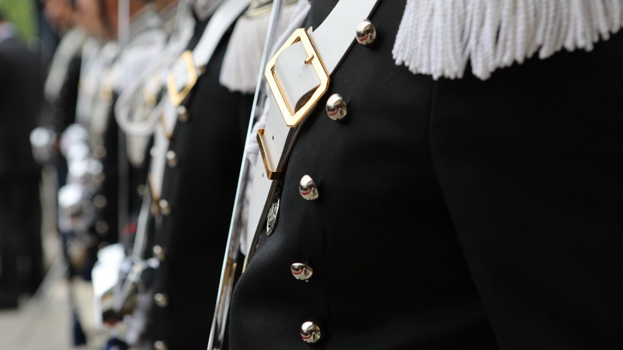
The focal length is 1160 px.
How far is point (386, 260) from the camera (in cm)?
98.2
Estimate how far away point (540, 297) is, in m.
0.906
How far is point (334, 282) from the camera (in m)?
1.011
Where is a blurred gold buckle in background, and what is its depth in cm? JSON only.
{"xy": [190, 81], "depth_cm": 151.9}
